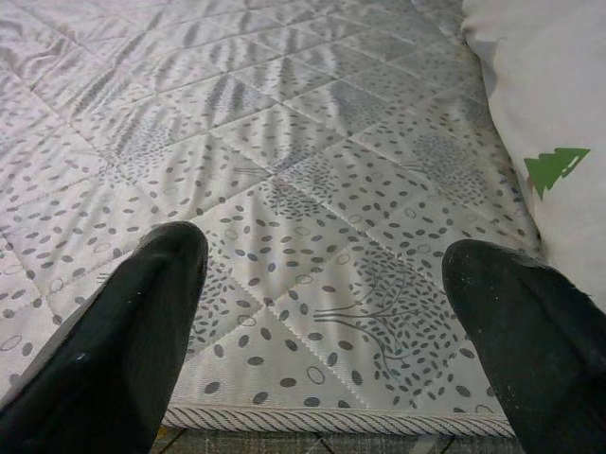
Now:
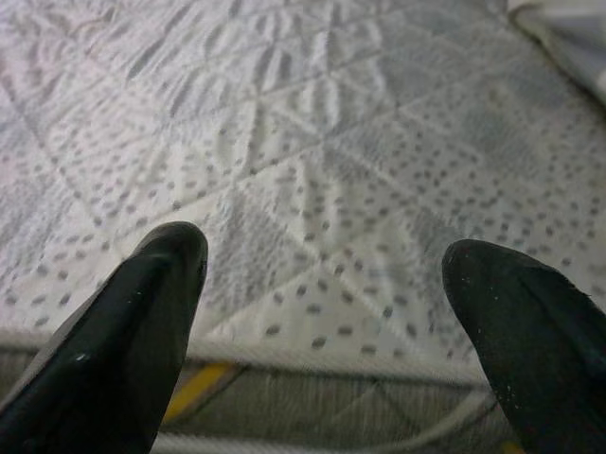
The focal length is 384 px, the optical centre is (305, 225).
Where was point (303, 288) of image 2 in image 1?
[245, 337]
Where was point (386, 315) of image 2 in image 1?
[331, 363]
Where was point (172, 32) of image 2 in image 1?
[123, 64]
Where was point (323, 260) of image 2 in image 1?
[267, 306]
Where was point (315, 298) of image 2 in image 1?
[258, 348]
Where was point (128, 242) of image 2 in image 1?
[62, 296]
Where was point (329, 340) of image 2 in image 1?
[272, 394]
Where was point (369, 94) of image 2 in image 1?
[321, 123]
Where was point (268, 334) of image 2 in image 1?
[207, 391]
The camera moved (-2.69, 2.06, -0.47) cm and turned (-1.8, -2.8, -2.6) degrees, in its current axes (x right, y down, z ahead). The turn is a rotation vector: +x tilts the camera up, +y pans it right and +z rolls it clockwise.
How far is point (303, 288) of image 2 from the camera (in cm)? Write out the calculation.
Same point in image 1: (245, 337)
Lens distortion: small
Corrected for the turn = (245, 337) rotated by (1.8, 2.8, 2.6) degrees = (260, 321)
Shift in x = 260 - 303 = -43 px
Pixels from centre = 260 - 305 = -45 px
Depth = (focal length * move right - pixels from centre * move ahead) / shift = (384 * (-2.69) - (-45) * (-0.47)) / (-43) = (-1032.96 - 21.15) / (-43) = -1054.11 / (-43) = 24.5 cm
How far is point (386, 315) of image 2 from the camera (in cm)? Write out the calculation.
Same point in image 1: (331, 363)
Lens distortion: small
Corrected for the turn = (331, 363) rotated by (1.8, 2.8, 2.6) degrees = (344, 352)
Shift in x = 344 - 386 = -42 px
Pixels from centre = 344 - 305 = 39 px
Depth = (focal length * move right - pixels from centre * move ahead) / shift = (384 * (-2.69) - 39 * (-0.47)) / (-42) = (-1032.96 - (-18.33)) / (-42) = -1014.63 / (-42) = 24.2 cm
